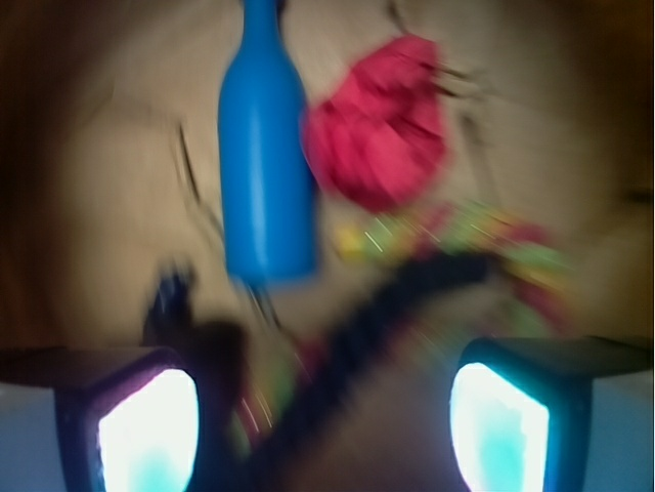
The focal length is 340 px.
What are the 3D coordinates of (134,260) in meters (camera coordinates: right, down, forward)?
(-0.067, 0.004, 0.126)

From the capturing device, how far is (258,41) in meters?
0.105

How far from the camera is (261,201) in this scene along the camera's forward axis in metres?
0.103

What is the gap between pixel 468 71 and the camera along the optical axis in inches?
4.60

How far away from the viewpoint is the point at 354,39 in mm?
116

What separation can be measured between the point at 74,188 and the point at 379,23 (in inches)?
5.07

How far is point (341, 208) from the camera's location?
0.118 m

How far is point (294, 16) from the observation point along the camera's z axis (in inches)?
4.61

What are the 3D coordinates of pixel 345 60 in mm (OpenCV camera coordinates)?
(12, -67, 116)

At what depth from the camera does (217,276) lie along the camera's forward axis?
0.124m

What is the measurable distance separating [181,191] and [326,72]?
0.222ft

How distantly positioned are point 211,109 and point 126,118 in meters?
0.033

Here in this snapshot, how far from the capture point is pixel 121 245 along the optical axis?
0.414ft

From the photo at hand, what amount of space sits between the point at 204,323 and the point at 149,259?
0.032 meters
